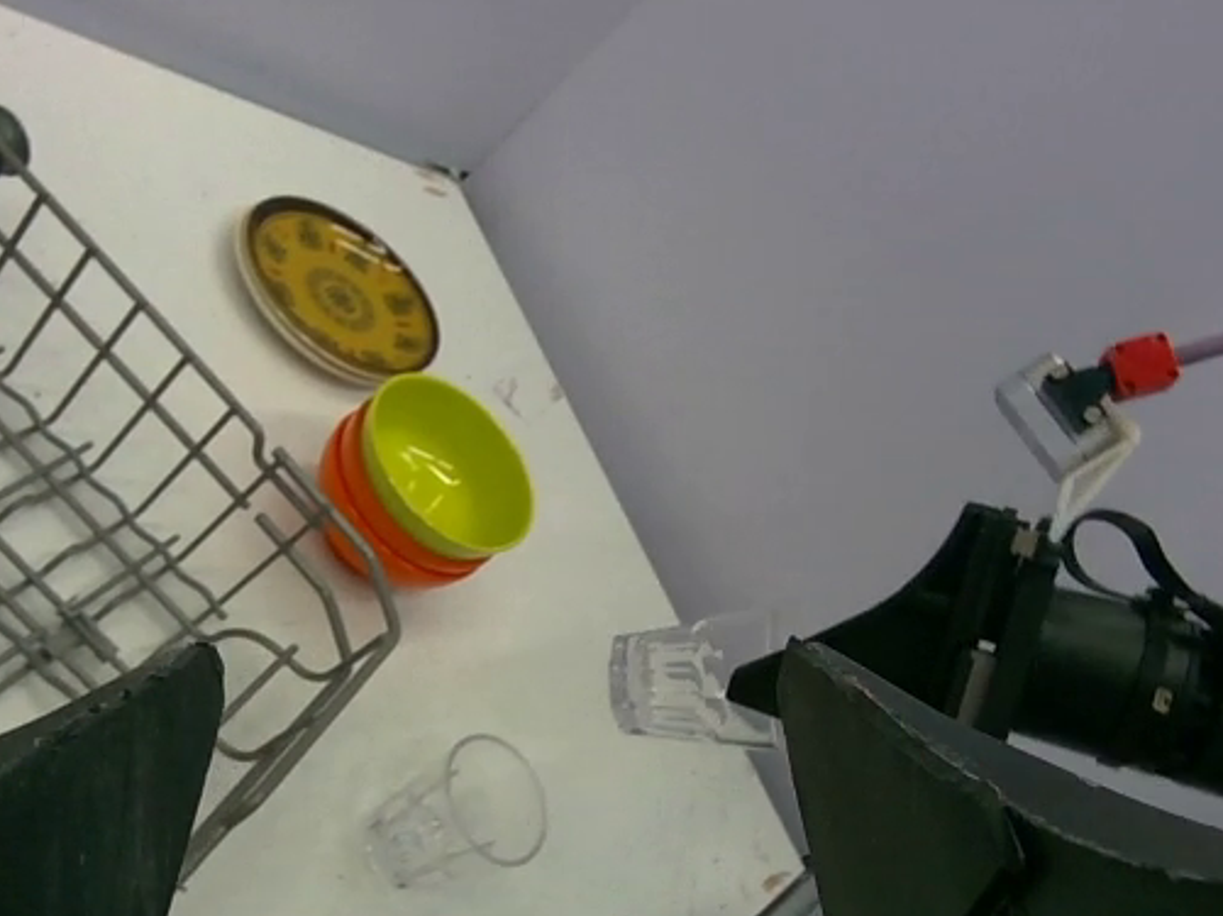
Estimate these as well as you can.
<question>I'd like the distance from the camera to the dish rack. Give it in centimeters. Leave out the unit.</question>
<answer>40.9</answer>
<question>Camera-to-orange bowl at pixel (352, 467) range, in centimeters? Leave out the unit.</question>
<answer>49.3</answer>
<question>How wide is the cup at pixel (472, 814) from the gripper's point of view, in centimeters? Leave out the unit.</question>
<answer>6.3</answer>
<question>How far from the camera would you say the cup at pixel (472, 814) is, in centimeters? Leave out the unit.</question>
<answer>52.9</answer>
